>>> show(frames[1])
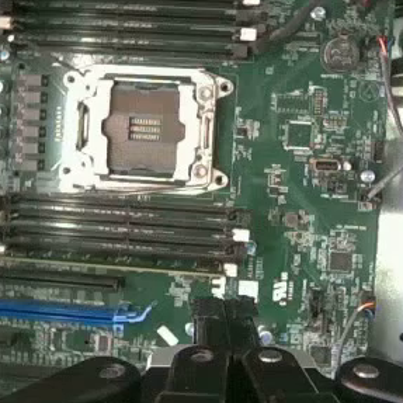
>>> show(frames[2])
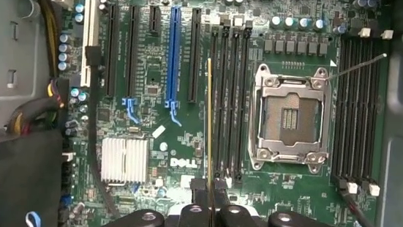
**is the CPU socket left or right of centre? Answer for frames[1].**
Left

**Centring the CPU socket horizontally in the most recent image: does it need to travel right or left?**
Left

